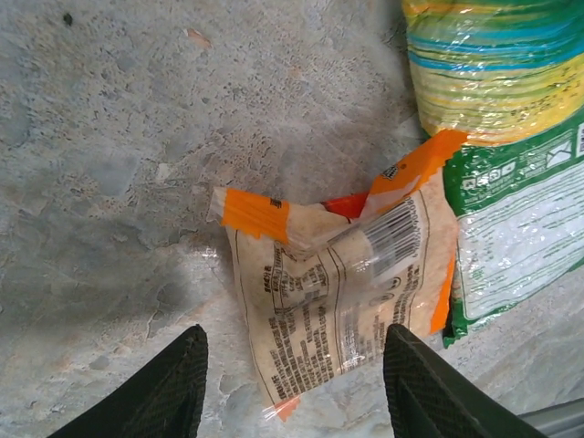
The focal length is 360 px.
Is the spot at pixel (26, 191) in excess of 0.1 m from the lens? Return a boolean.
false
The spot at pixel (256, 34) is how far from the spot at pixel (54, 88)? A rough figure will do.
0.05 m
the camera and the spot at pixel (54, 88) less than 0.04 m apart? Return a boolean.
false
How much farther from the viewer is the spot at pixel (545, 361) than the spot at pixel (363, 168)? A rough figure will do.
0.11 m
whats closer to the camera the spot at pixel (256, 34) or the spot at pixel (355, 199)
the spot at pixel (256, 34)
